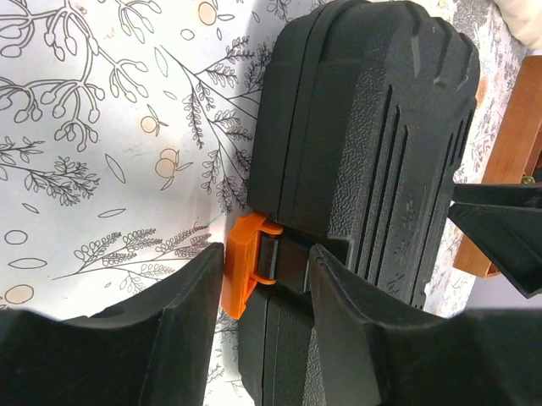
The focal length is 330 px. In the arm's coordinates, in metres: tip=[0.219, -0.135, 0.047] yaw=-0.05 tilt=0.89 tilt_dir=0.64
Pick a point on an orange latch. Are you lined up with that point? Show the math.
Orange latch: pixel (241, 278)
Spot straight below the gripper: (249, 240)
Error right in the picture ≈ -0.009 m
Error up in the picture ≈ -0.014 m
Picture right, in the arm's axes = (cos(yaw), sin(yaw)) = (cos(-0.05), sin(-0.05)) = (0.999, -0.050)
Picture up, in the arm's axes = (-sin(yaw), cos(yaw)) = (0.050, 0.999)
Move = error right · picture right + error up · picture up = -0.009 · (0.999, -0.050) + (-0.014) · (0.050, 0.999) = (-0.010, -0.014) m
New position = tip + move = (0.219, -0.135) + (-0.010, -0.014) = (0.209, -0.149) m
Length of the move = √((-0.010)² + (-0.014)²) = 0.017 m
Lined up (within 0.02 m)? 0.017 < 0.02, so yes
